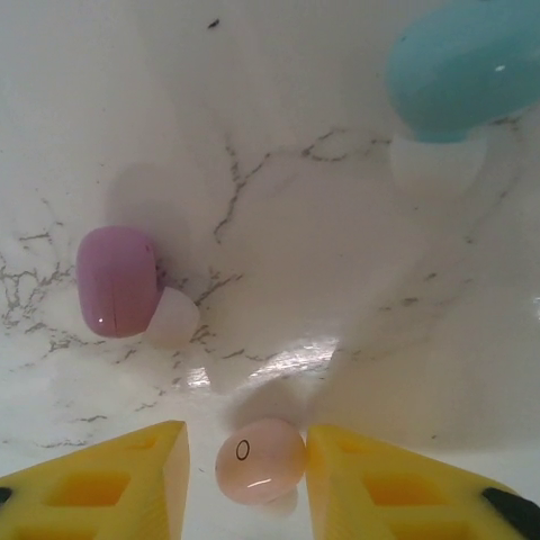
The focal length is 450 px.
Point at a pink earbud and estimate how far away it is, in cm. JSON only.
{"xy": [262, 456], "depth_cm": 9.0}
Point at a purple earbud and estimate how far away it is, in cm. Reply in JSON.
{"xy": [119, 280], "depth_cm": 7.7}
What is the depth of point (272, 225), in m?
0.078
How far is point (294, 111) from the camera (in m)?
0.068
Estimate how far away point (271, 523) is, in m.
0.115
